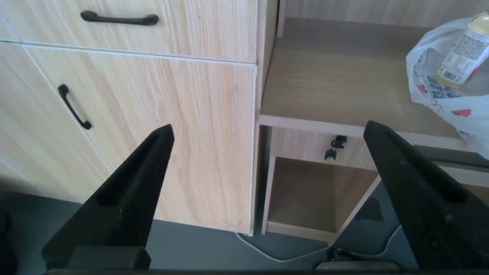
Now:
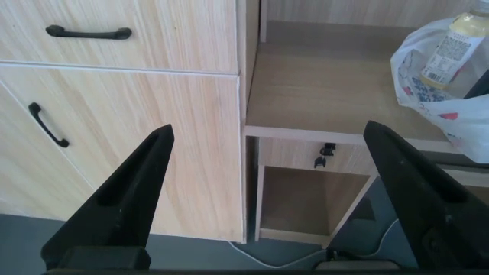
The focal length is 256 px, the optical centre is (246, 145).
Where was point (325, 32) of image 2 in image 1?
[342, 29]
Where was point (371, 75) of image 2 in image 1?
[386, 72]
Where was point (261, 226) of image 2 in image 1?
[268, 219]
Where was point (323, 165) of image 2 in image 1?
[333, 158]
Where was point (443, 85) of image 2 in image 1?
[459, 85]
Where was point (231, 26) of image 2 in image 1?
[253, 16]
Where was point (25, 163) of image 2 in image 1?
[49, 144]
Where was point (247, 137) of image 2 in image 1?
[261, 127]
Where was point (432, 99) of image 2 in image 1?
[446, 97]
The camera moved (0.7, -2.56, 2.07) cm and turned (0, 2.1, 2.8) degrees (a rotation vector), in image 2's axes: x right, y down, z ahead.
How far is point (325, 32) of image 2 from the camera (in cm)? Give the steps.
In image 1: (342, 29)
Lens distortion: small
With the camera's turn undone = (342, 29) rotated by (0, -2.1, -2.8) degrees = (326, 26)
Disparity in y = 26 − 32 = -6 px, too small to triangulate
Estimated depth ≈ 74.9 cm
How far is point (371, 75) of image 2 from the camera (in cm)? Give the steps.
In image 1: (386, 72)
Lens distortion: small
With the camera's turn undone = (386, 72) rotated by (0, -2.1, -2.8) degrees = (370, 67)
Disparity in y = 67 − 75 = -8 px, too small to triangulate
Estimated depth ≈ 61.7 cm
